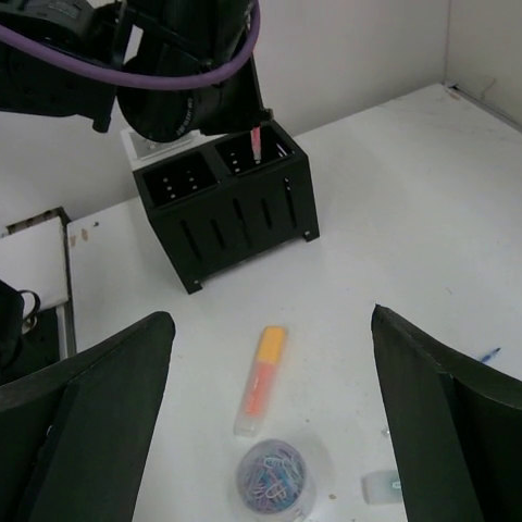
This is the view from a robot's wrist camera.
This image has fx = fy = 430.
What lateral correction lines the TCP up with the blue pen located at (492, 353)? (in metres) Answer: Right 0.211 m
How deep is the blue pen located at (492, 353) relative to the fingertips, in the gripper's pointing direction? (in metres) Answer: Roughly 0.124 m
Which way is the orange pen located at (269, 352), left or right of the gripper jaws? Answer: Left
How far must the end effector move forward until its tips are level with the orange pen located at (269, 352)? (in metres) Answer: Roughly 0.138 m
